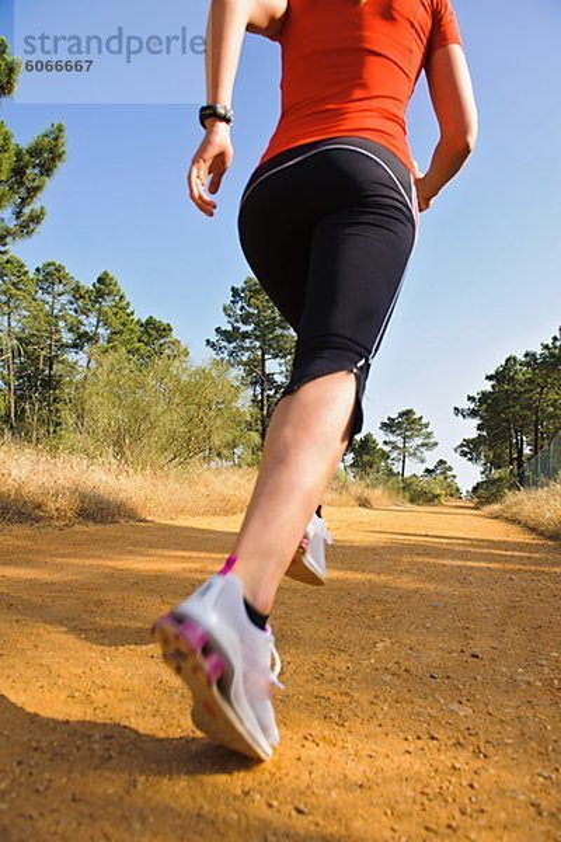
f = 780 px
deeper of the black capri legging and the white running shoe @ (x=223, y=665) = black capri legging
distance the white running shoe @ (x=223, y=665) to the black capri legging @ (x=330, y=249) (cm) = 64.6
